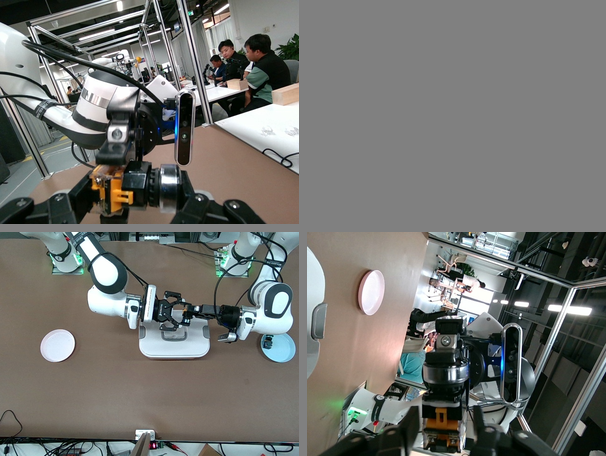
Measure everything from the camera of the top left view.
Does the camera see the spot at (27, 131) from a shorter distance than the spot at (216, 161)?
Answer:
No
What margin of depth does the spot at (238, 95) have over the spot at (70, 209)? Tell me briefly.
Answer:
Estimated 1826 mm.
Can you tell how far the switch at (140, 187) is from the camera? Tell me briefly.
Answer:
Estimated at 124 mm.
